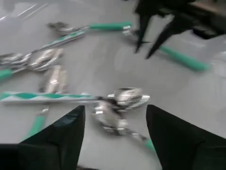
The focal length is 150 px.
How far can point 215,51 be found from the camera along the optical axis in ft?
1.357

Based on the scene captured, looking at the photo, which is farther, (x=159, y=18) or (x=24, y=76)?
(x=159, y=18)

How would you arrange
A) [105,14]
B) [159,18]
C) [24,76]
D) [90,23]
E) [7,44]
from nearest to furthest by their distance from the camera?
1. [24,76]
2. [7,44]
3. [90,23]
4. [105,14]
5. [159,18]

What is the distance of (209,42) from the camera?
1.440 feet

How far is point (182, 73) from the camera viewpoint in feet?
1.063

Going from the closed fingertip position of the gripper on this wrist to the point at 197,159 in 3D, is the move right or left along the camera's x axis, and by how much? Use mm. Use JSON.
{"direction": "right", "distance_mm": 31}

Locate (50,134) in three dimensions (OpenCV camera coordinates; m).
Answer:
(-0.026, 0.021, 0.062)

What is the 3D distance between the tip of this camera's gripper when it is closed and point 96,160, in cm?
10.2

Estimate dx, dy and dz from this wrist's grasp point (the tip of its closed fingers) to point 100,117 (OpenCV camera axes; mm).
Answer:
(-17, 21, 85)

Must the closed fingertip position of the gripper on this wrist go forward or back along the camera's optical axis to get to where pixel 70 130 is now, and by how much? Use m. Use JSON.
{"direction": "back", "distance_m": 0.039}

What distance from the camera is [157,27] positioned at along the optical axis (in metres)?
0.416

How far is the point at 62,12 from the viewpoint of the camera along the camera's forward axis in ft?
1.176

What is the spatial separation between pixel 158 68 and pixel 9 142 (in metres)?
0.279

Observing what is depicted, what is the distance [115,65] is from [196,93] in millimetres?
160

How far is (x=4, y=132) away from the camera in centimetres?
17.0

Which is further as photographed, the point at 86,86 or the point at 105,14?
the point at 105,14

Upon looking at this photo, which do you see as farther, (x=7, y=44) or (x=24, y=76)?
(x=7, y=44)

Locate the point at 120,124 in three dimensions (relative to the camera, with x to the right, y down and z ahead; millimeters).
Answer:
(9, 53, 203)

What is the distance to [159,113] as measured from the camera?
9.0cm

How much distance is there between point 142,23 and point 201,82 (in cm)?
17.9

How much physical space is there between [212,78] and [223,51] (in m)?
0.139

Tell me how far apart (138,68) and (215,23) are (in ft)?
0.435

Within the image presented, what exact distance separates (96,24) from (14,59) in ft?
0.619

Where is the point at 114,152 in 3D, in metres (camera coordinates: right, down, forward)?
(0.002, 0.085, 0.192)

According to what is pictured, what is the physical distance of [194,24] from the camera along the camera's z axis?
23.0cm

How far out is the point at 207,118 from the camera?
267 mm

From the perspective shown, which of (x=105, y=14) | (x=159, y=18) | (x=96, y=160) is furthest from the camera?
(x=159, y=18)
